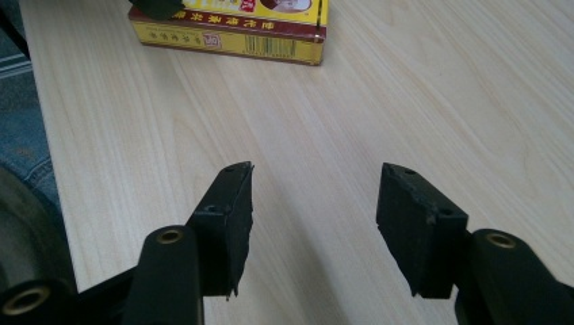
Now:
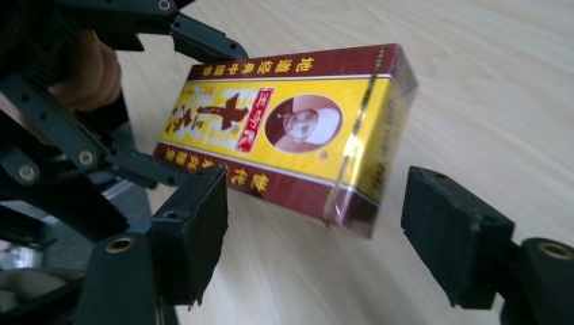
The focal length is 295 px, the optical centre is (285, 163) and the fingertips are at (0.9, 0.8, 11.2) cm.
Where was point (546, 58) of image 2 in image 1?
[485, 38]
